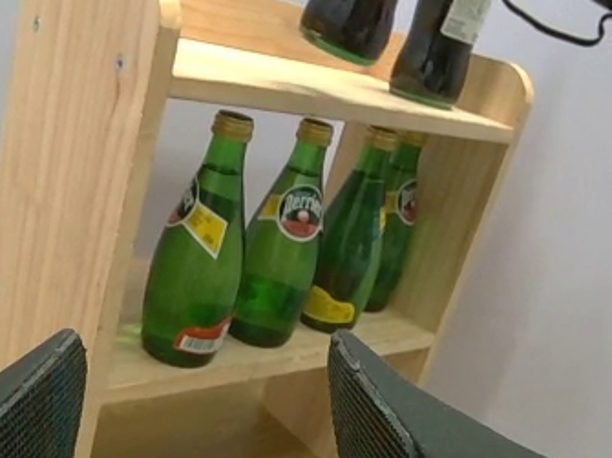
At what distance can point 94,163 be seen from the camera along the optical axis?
44.5 cm

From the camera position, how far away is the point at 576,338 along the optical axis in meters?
0.824

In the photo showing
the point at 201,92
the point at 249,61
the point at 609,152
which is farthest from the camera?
the point at 609,152

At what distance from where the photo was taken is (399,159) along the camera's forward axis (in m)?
0.707

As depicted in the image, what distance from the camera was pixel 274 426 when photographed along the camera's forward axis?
34.62 inches

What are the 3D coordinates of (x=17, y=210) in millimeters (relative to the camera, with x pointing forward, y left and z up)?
(535, 224, 14)

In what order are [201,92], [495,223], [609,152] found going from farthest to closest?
[495,223], [609,152], [201,92]

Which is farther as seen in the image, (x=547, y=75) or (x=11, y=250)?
(x=547, y=75)

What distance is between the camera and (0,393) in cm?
10.2

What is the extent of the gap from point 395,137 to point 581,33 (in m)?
0.323

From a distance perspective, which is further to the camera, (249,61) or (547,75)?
(547,75)

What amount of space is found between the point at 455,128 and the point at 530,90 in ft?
0.344

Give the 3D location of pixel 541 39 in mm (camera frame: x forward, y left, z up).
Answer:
(850, -265, 215)

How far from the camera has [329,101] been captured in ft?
1.646

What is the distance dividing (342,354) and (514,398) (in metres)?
0.802

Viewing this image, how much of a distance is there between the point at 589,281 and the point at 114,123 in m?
0.588

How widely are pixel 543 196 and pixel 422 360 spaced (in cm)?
25.3

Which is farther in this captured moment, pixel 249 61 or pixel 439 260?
pixel 439 260

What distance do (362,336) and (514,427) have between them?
0.309 m

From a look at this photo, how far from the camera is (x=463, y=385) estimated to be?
91.8cm

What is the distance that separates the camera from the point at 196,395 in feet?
2.917

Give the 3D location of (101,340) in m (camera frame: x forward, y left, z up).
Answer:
(0.450, 0.133, -0.072)

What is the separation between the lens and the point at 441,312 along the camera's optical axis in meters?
0.725
